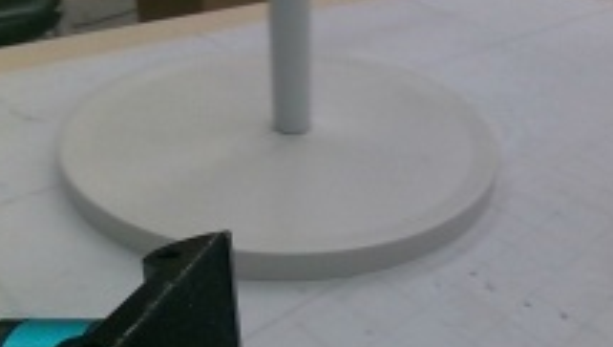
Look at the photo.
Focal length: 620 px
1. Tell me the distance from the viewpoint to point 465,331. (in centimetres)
Roughly 21.3 centimetres.
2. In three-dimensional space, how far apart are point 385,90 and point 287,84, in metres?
approx 0.082 metres
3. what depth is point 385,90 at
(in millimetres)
363 millimetres.
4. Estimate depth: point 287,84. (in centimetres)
It's roughly 30.1 centimetres from the lens.
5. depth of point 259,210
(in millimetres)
It's 256 millimetres away.
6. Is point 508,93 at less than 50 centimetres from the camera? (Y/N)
Y
